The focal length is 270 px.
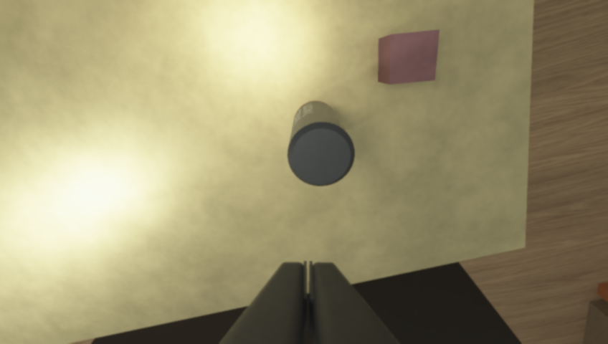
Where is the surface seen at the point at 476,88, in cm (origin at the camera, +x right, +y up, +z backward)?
(20.3, 9.8, -31.4)

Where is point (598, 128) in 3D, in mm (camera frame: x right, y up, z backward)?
(1142, 168, -1034)

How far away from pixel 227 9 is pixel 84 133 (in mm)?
237

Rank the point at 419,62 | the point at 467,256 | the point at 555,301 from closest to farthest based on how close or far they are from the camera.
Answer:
1. the point at 419,62
2. the point at 467,256
3. the point at 555,301

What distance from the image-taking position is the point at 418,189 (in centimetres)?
36.3

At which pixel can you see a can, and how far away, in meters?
[319, 145], 0.202 meters

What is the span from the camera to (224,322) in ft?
2.413

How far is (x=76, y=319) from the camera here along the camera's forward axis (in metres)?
0.458

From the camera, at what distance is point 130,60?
0.996 ft

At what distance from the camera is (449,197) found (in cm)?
36.8

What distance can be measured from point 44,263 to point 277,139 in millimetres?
419

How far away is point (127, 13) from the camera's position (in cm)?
28.6

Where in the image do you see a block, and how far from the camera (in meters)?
(408, 57), 0.260 meters

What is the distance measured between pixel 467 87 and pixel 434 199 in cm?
14.9

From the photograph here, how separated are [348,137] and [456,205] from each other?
257 millimetres

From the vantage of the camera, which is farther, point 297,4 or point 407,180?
point 407,180

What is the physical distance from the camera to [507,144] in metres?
0.339

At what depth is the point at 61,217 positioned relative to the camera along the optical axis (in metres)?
0.382

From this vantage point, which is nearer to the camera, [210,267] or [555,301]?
[210,267]
